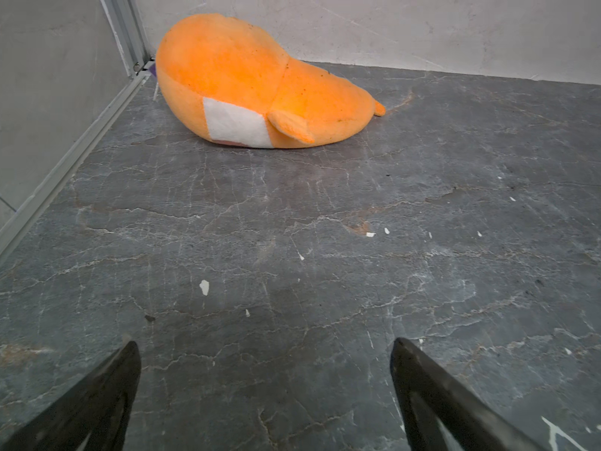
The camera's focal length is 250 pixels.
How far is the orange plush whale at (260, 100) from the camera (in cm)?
20.6
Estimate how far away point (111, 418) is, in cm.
8.2
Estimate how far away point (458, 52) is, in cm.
36.1
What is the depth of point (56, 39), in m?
0.291
